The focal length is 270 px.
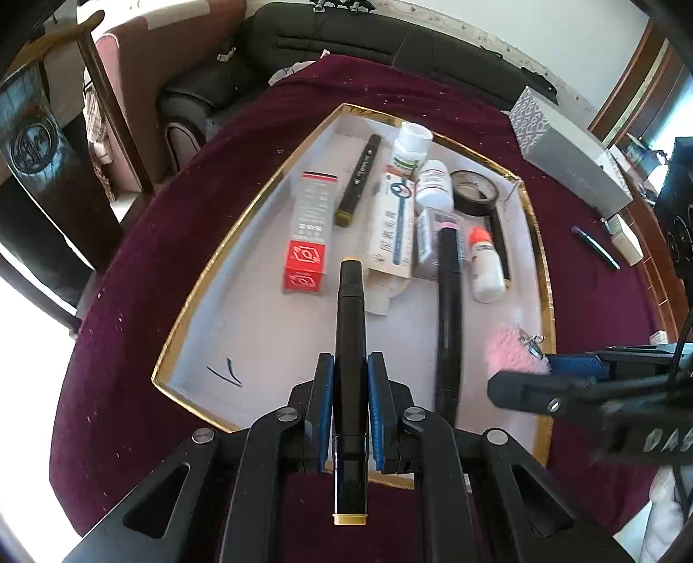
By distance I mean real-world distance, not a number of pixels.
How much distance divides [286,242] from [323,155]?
0.377 feet

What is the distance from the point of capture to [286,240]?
0.630 feet

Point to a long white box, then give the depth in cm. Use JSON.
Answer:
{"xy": [392, 233], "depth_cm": 19.4}

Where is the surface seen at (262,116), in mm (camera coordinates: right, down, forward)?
(-101, -199, 271)

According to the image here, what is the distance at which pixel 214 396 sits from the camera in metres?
0.133

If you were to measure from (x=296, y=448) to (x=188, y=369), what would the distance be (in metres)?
0.103

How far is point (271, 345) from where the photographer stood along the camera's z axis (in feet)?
0.510

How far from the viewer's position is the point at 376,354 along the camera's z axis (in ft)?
0.375

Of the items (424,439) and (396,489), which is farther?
(396,489)

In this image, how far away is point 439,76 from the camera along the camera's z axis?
98.0 centimetres

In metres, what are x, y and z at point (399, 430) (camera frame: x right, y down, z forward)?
(0.016, 0.045, 0.073)

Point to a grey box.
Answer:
(568, 157)

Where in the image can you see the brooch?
(510, 353)

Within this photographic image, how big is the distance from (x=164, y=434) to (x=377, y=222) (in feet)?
0.668

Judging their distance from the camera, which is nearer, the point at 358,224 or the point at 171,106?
the point at 358,224

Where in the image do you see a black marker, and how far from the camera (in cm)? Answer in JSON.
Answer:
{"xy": [350, 331], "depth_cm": 12.5}

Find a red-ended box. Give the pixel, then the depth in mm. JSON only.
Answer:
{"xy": [306, 242], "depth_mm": 168}

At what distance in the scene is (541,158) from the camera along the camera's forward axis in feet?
1.199

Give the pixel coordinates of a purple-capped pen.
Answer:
[594, 246]

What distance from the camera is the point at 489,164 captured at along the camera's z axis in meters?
0.262

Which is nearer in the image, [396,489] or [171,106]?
[396,489]

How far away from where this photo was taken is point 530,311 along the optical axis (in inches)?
7.28

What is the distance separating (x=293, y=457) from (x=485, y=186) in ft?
0.966
